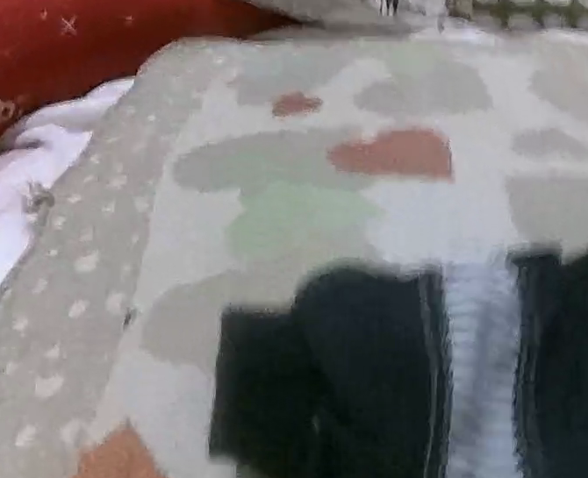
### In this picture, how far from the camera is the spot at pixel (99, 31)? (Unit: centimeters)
Estimated at 58.9 cm.

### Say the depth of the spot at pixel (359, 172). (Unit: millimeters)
Looks like 372 mm.

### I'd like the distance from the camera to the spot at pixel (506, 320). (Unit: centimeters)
Roughly 18.7 cm.

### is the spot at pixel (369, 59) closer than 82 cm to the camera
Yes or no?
Yes

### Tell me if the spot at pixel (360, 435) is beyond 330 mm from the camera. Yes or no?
No

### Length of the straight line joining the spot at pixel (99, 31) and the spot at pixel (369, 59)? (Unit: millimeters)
Just about 320 mm.

